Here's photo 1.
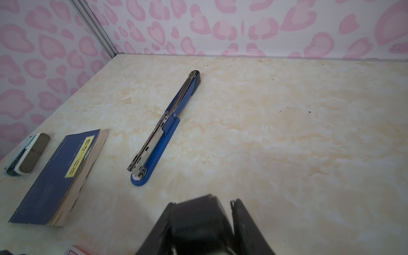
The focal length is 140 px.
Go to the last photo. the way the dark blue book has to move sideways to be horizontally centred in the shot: right.
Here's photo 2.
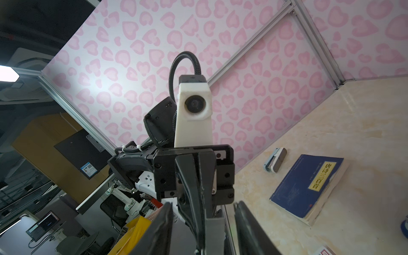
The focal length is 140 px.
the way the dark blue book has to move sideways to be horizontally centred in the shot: left.
